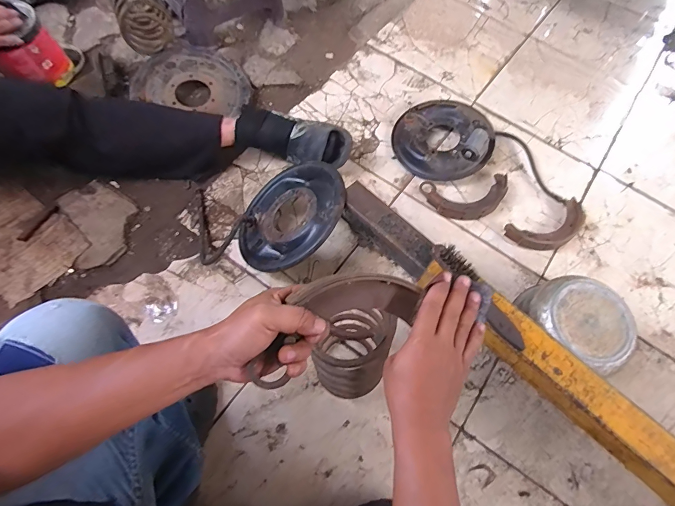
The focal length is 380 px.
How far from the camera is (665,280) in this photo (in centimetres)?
86.7

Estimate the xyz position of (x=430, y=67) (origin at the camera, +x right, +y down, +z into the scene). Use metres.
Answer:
(0.299, -0.589, 1.179)

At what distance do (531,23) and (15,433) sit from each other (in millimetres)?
1650

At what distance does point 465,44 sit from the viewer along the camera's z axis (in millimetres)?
1229

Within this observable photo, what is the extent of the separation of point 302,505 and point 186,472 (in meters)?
0.219

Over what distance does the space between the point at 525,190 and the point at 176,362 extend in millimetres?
953

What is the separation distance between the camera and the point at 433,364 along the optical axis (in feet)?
1.160

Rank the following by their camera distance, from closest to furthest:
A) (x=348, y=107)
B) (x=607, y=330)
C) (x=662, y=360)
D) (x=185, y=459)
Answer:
1. (x=185, y=459)
2. (x=607, y=330)
3. (x=662, y=360)
4. (x=348, y=107)

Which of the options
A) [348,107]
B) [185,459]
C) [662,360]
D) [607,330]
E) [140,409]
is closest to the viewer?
[140,409]

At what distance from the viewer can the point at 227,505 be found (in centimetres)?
68.3

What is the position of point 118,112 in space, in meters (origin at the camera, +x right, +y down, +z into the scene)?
(-0.475, -0.310, 0.877)

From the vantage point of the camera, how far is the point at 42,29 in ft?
3.295

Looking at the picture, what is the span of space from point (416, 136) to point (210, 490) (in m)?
0.934

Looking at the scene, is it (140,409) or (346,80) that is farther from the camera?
(346,80)

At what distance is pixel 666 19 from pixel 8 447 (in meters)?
2.077

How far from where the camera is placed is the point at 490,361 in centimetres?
79.6

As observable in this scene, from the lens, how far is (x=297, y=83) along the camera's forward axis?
1144 mm

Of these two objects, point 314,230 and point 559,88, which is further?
point 559,88

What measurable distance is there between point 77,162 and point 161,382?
2.633 ft

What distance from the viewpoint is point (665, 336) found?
0.817 m

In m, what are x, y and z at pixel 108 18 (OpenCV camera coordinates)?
(-0.703, -0.727, 1.242)

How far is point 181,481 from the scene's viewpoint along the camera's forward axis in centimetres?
60.1

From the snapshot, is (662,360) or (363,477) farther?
(662,360)
